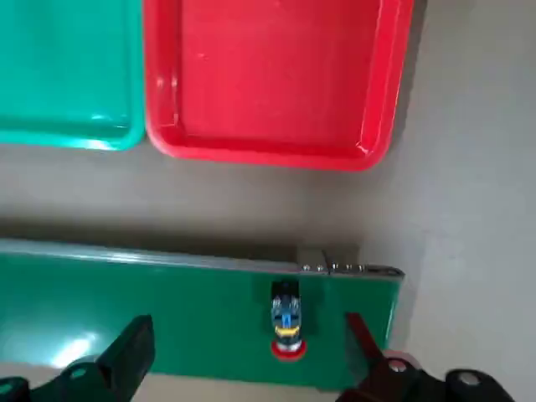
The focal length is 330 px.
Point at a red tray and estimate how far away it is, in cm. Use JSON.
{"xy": [287, 83], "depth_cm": 35.9}
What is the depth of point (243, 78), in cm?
36.1
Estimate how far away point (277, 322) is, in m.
0.328
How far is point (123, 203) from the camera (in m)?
0.410
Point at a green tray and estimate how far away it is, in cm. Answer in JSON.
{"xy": [69, 297], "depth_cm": 36.9}
